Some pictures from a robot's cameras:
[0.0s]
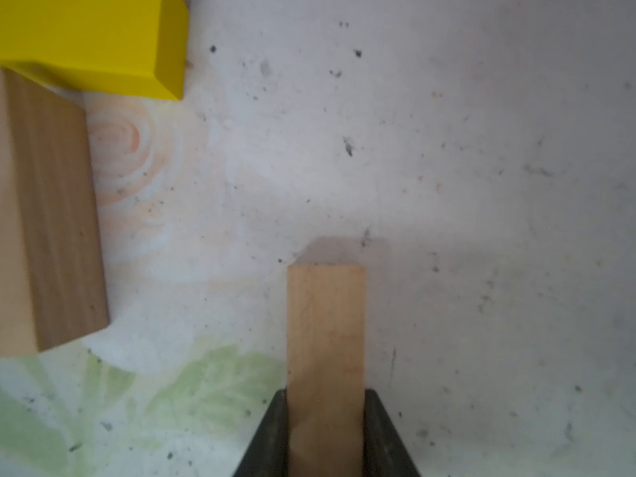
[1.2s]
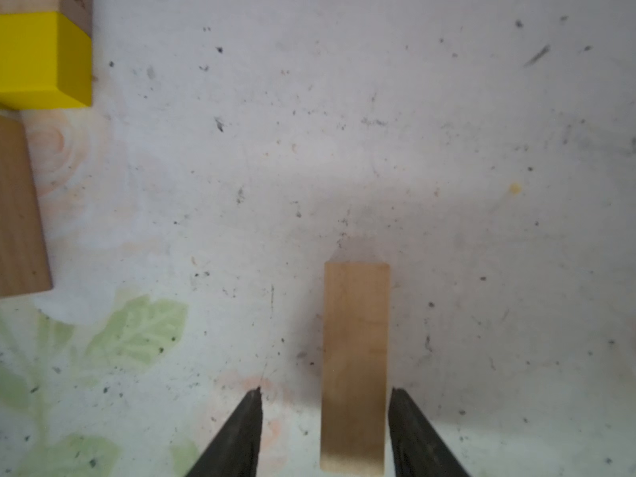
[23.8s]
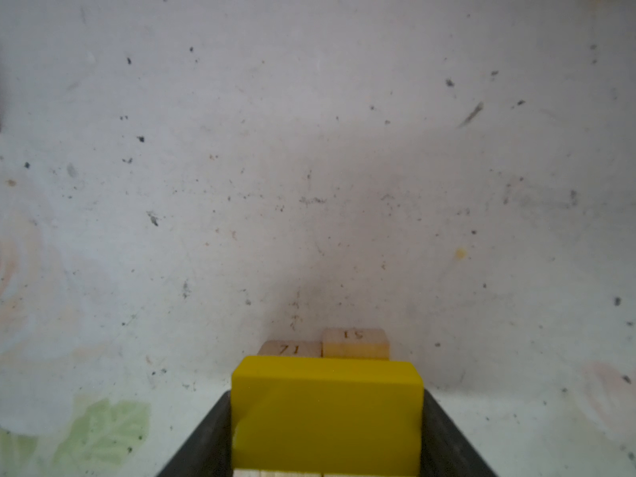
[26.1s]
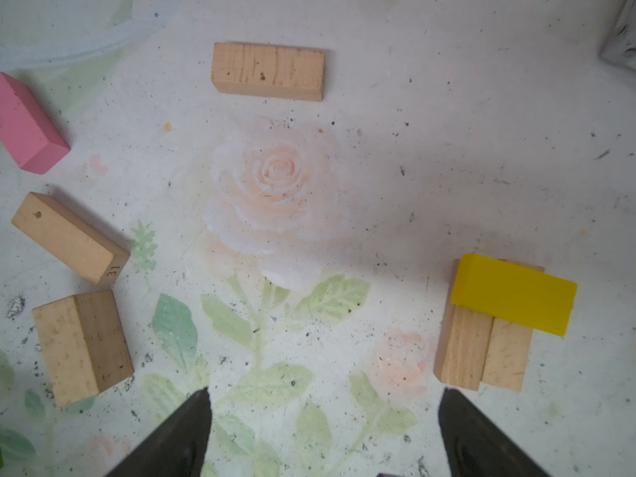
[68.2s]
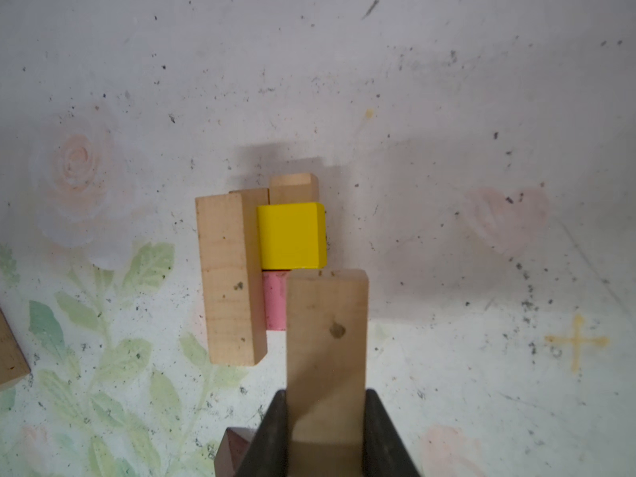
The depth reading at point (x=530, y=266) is 12.9 centimeters.
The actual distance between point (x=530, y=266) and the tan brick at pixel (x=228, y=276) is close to 14.7 centimeters.
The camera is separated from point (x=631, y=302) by 11.8 centimeters.
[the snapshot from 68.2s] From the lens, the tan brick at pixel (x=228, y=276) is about 12.4 centimeters away.
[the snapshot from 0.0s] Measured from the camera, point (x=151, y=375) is 10.0 centimeters away.
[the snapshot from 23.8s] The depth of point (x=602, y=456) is 10.3 centimeters.
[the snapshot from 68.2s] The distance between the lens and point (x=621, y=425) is 12.0 centimeters.
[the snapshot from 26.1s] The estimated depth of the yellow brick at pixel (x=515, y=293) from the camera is 14.8 centimeters.
